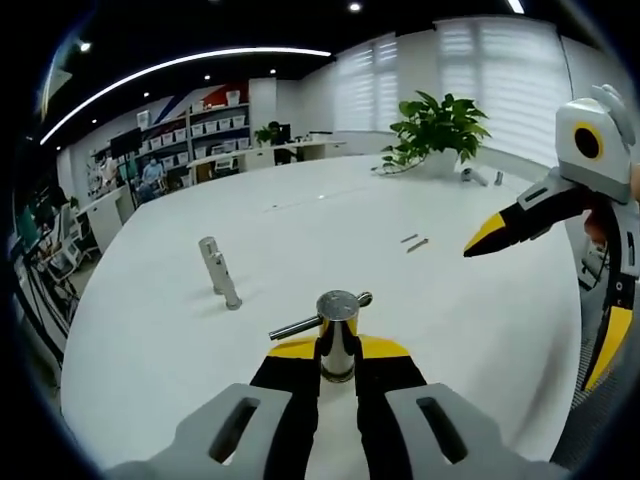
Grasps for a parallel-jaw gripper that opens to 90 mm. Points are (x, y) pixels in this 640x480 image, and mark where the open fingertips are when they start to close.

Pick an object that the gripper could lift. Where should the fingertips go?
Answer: [[209, 287], [241, 274]]

